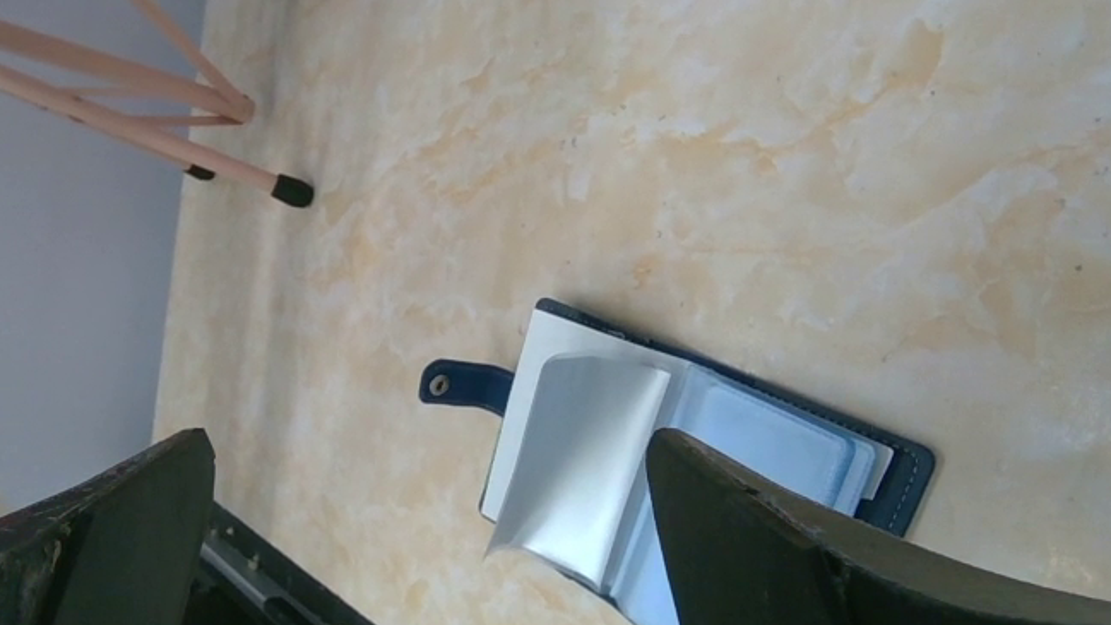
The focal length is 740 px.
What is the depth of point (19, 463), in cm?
73.8
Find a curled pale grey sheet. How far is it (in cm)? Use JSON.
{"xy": [596, 394], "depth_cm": 28.0}
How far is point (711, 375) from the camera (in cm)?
25.6
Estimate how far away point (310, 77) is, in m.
0.542
